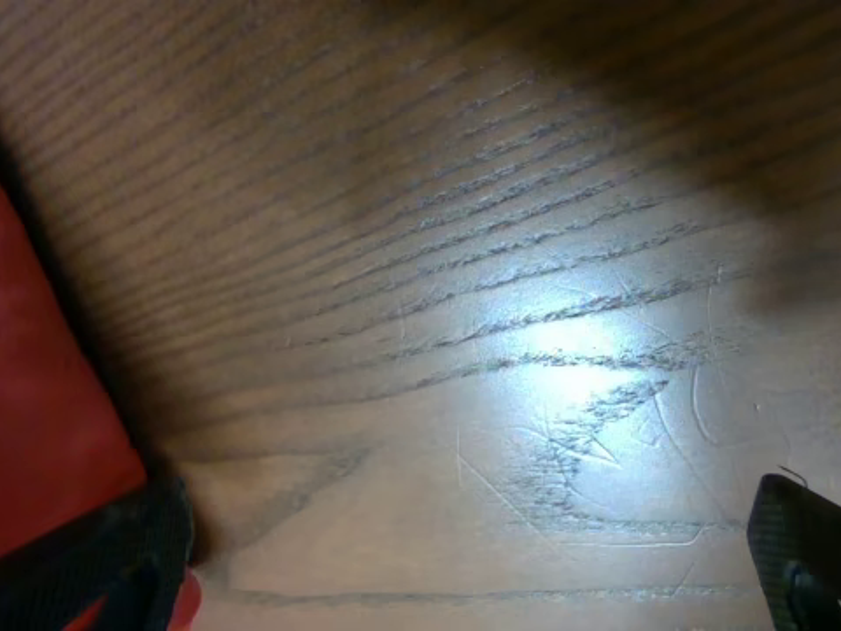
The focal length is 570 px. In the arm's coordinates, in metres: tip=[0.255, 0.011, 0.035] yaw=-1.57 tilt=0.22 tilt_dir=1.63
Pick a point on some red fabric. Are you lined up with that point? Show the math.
Red fabric: at (23, 453)
Going straight down, the gripper lands at: (513, 370)
Offset right in the picture ≈ -0.129 m
Offset up in the picture ≈ -0.028 m
Picture right, in the arm's axes = (cos(yaw), sin(yaw)) = (cos(-1.57), sin(-1.57)) = (0.001, -1.000)
Picture up, in the arm's axes = (-sin(yaw), cos(yaw)) = (1.000, 0.001)
Move = offset right × picture right + offset up × picture up = -0.129 × (0.001, -1.000) + (-0.028) × (1.000, 0.001) = (-0.028, 0.129) m
Goal = tip + move = (0.255, 0.011) + (-0.028, 0.129) = (0.227, 0.140) m
Distance to move = √((-0.028)² + 0.129²) = 0.132 m
Lined up (within 0.02 m)? 0.132 ≥ 0.02, so no
